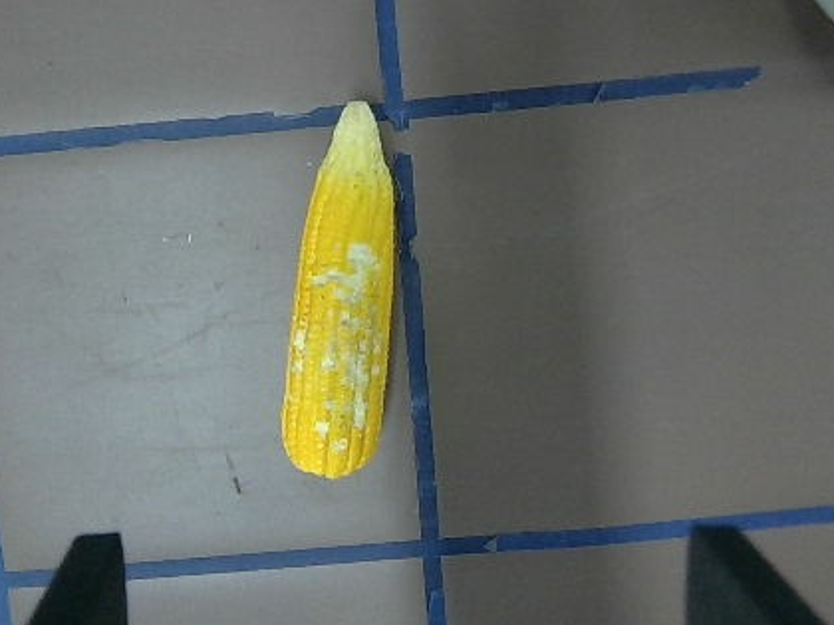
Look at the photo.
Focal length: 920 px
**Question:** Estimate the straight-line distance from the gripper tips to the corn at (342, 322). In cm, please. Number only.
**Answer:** 28.4

